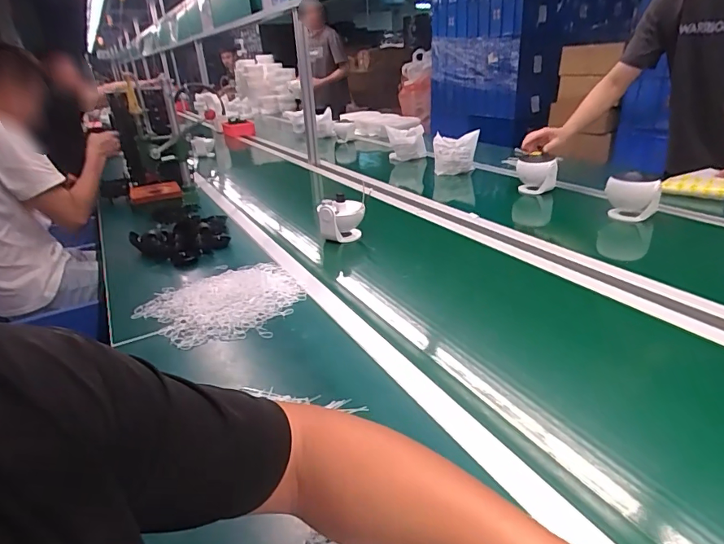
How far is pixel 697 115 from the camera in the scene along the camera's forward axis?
1.360m

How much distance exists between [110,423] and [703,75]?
1.656 meters

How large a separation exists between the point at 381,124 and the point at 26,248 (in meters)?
1.916

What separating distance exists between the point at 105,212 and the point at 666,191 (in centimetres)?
175.3

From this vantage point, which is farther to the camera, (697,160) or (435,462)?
(697,160)

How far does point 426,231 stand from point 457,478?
36.82 inches

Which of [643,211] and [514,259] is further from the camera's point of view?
[643,211]

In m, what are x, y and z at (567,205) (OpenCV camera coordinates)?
(0.644, -0.208, 1.437)

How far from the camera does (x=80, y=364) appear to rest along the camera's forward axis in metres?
0.250

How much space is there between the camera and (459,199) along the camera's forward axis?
181.5 centimetres

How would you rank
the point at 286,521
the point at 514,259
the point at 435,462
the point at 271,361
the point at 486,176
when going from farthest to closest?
1. the point at 486,176
2. the point at 514,259
3. the point at 271,361
4. the point at 286,521
5. the point at 435,462

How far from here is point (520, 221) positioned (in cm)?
153.6

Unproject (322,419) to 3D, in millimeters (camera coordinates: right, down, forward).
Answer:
(-32, 118, 367)

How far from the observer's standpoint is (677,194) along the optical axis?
132.2cm

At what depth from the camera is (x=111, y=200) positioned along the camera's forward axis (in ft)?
4.946

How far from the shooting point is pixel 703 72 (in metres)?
1.298

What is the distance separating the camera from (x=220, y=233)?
1178 mm

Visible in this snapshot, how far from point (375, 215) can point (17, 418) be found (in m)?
1.163

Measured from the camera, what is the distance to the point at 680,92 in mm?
1372

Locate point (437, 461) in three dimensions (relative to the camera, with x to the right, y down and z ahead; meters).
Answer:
(0.055, 0.138, 0.335)

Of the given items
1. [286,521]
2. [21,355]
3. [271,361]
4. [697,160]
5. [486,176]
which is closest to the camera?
[21,355]

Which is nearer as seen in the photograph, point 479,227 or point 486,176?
point 479,227

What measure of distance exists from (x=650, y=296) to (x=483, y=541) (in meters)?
0.725
